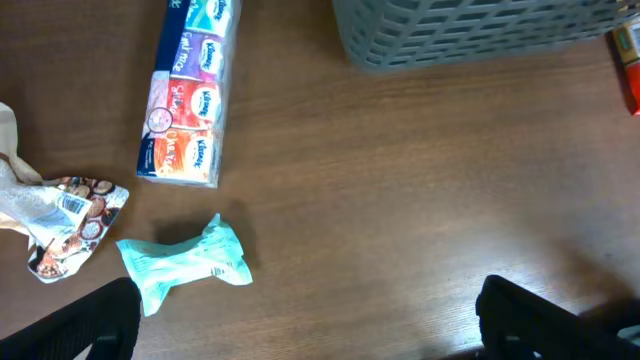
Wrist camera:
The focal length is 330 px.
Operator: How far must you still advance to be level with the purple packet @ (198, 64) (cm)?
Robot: 29.3 cm.
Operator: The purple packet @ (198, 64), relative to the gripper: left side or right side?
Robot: Left.
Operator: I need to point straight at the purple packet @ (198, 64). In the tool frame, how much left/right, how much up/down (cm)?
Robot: Left by 13.0 cm; up by 3.2 cm.
